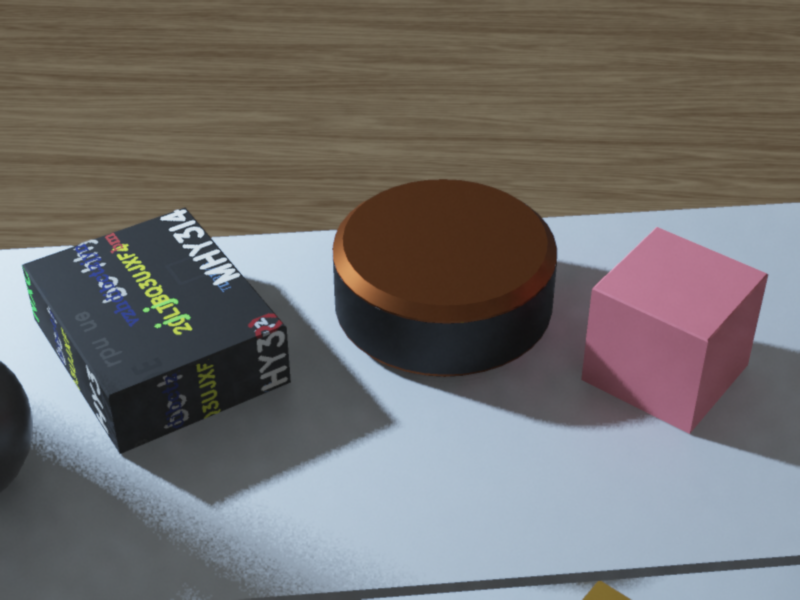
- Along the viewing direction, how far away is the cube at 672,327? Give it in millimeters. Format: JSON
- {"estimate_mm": 455}
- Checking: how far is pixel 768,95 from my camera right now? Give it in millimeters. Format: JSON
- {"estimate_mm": 2840}
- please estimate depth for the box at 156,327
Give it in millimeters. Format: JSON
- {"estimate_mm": 478}
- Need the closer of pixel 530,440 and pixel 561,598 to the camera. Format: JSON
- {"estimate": "pixel 530,440"}
